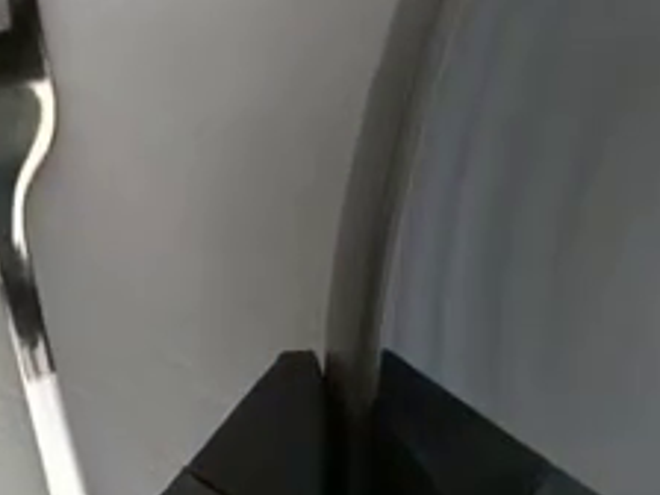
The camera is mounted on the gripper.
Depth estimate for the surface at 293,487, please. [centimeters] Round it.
7 cm
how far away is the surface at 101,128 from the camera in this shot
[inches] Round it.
5 in
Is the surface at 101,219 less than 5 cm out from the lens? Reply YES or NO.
NO
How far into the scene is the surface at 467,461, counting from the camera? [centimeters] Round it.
8 cm
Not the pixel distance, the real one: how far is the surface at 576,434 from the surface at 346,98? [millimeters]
57 mm
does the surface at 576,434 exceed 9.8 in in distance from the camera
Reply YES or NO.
NO
